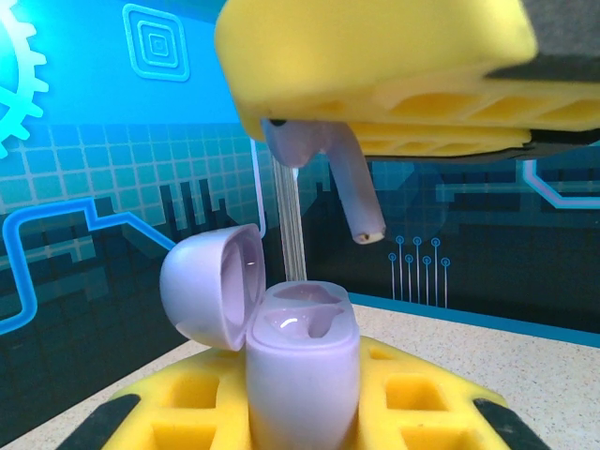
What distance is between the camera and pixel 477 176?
25.26 inches

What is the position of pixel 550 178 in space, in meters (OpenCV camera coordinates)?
(0.402, -0.073, 0.578)

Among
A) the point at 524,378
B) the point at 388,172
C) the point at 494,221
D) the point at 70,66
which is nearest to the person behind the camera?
the point at 524,378

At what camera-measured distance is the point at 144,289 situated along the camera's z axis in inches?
24.40

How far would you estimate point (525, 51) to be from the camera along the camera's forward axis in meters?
0.035

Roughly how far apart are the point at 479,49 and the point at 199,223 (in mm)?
705

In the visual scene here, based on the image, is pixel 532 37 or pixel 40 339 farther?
pixel 40 339

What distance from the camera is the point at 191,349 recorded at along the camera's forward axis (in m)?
0.658

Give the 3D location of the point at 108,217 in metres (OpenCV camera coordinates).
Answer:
(-0.300, -0.012, 0.568)

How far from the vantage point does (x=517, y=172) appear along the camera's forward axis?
603 millimetres

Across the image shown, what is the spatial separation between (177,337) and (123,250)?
0.644 feet

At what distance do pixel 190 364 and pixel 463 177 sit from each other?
26.57 inches

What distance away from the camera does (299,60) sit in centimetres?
4.6

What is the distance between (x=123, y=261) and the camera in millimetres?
588

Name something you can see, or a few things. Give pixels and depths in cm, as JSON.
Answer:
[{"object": "lilac earbud", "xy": [350, 187], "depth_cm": 6.5}, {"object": "lilac charging case", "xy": [300, 366], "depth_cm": 5.6}]

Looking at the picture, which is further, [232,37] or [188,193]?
[188,193]

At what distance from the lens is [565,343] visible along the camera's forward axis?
55.3cm

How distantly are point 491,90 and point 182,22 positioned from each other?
75.2 centimetres
